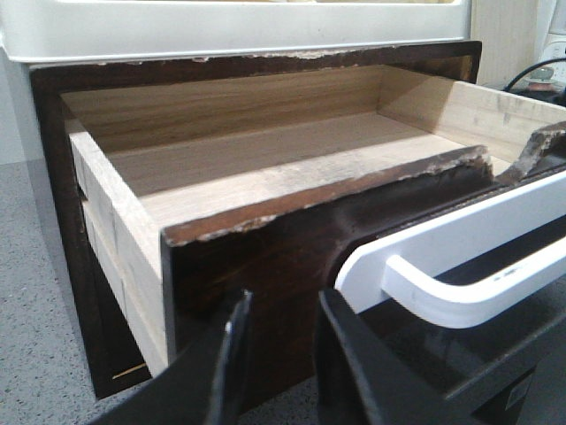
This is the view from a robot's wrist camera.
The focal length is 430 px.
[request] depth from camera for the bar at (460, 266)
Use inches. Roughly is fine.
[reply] 7
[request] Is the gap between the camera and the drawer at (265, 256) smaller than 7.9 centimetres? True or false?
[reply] false
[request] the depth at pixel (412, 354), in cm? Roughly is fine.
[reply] 33
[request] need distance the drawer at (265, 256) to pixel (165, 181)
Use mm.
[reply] 183
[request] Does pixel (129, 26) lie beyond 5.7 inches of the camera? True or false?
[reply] true
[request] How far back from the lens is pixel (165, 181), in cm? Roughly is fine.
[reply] 29
